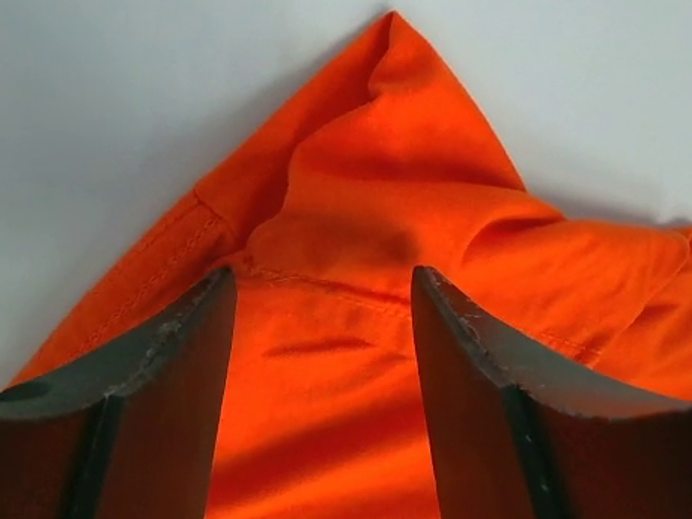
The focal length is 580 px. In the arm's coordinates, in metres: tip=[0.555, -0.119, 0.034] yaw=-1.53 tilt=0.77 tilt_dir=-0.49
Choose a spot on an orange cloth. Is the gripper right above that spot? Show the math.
Orange cloth: at (367, 193)
Where the gripper would land: (301, 268)
Error right in the picture ~ 0.022 m
Error up in the picture ~ 0.018 m
Picture right, in the arm's axes = (cos(yaw), sin(yaw)) = (cos(-1.53), sin(-1.53)) = (0.041, -0.999)
Picture up, in the arm's axes = (-sin(yaw), cos(yaw)) = (0.999, 0.041)
Move = error right * picture right + error up * picture up = 0.022 * (0.041, -0.999) + 0.018 * (0.999, 0.041) = (0.019, -0.021) m
Goal = tip + move = (0.555, -0.119) + (0.019, -0.021) = (0.574, -0.140) m
Distance to move = sqrt(0.019**2 + (-0.021)**2) = 0.028 m
Lined up (within 0.02 m)? 0.028 >= 0.02, so no
